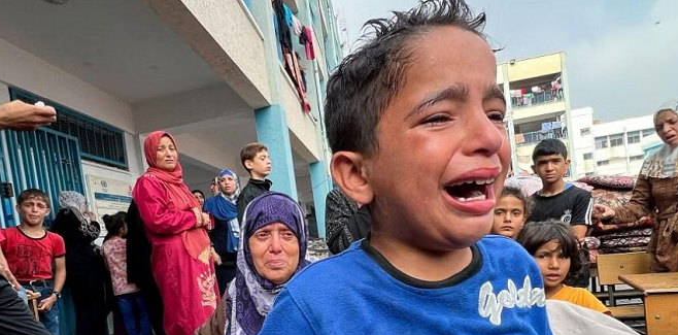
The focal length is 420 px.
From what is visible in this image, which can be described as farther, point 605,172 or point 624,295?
point 605,172

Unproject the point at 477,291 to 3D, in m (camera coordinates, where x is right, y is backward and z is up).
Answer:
(0.24, -0.73, -0.21)

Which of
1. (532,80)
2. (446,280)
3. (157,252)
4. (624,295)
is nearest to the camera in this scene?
(446,280)

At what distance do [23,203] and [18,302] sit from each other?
7.22ft

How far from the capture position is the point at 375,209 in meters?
0.74

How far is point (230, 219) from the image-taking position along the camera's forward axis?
4336mm

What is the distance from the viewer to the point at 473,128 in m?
0.64

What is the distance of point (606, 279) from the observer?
3.45 metres

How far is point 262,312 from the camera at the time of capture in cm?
178

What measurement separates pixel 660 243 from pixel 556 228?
4.24 feet

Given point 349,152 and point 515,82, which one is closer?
point 349,152

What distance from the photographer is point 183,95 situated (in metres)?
6.60

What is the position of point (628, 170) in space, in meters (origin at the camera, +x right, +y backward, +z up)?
(31.32, -46.12, -0.36)

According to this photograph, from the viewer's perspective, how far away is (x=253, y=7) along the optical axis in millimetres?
6820

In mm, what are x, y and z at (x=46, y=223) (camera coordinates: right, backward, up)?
(-3199, -4532, -610)

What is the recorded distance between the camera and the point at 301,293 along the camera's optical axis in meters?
0.68

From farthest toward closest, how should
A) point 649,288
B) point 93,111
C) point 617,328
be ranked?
point 93,111 > point 649,288 > point 617,328

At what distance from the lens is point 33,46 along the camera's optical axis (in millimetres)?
4549

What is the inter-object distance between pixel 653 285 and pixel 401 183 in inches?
94.4

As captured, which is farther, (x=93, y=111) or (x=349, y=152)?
(x=93, y=111)

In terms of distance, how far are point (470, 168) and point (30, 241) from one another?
161 inches

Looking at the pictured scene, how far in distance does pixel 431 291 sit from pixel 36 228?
4087mm

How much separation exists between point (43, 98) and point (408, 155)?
5.49 m
